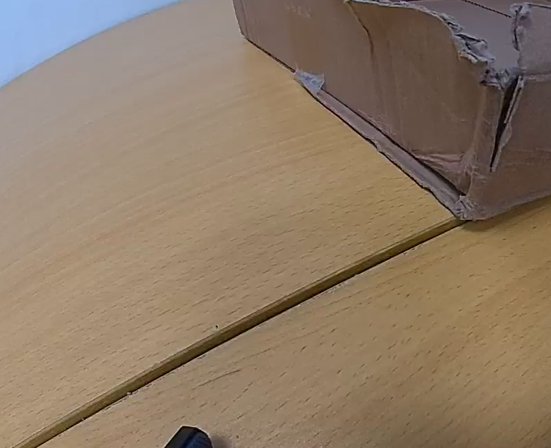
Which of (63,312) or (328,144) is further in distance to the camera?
(328,144)

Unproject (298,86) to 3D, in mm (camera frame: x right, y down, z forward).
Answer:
(11, -86, 256)

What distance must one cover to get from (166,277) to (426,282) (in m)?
0.090

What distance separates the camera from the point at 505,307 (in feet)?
0.365

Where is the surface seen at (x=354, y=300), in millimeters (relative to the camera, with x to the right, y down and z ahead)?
(24, 23, 125)

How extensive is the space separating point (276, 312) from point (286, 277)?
0.51 inches

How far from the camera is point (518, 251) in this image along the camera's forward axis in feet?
0.419

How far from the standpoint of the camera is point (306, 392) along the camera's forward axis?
10.6cm

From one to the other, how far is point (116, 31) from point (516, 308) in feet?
2.278

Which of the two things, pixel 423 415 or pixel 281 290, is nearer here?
pixel 423 415

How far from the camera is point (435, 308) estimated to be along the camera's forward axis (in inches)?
4.60

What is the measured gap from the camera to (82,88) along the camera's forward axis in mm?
376

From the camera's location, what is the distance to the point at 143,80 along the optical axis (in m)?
0.333

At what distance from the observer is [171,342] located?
12.7 centimetres

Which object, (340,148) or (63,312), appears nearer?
(63,312)

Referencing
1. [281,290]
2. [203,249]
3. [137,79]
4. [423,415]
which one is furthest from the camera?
[137,79]

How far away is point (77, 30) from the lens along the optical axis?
0.709 meters

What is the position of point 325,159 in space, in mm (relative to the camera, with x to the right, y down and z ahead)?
(21, -29, 186)

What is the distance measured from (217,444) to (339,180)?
0.113 meters

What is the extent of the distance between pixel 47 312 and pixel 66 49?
2.161 ft

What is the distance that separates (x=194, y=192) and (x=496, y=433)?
15.0cm

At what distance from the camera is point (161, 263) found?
0.509 ft

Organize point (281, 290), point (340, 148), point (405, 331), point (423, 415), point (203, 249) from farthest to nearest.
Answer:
point (340, 148) > point (203, 249) > point (281, 290) > point (405, 331) > point (423, 415)
